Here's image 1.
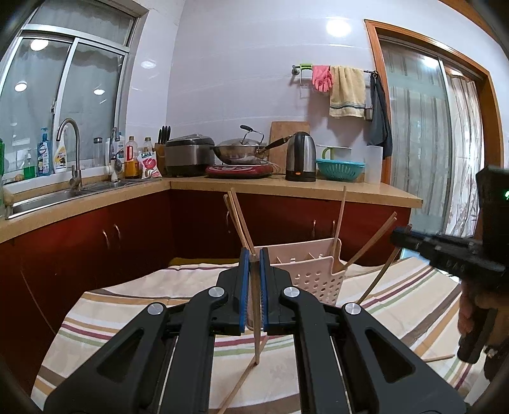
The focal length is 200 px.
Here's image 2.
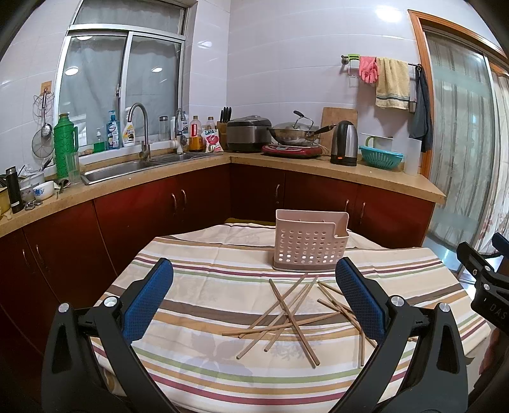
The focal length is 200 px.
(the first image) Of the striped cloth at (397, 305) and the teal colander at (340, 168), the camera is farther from the teal colander.
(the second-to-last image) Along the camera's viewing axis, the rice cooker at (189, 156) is 98.8 cm out.
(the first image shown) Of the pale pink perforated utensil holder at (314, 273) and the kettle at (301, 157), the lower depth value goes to the pale pink perforated utensil holder.
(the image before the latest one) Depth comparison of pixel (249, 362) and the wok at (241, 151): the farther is the wok at (241, 151).
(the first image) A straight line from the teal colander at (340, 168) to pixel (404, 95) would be 104.8 cm long.
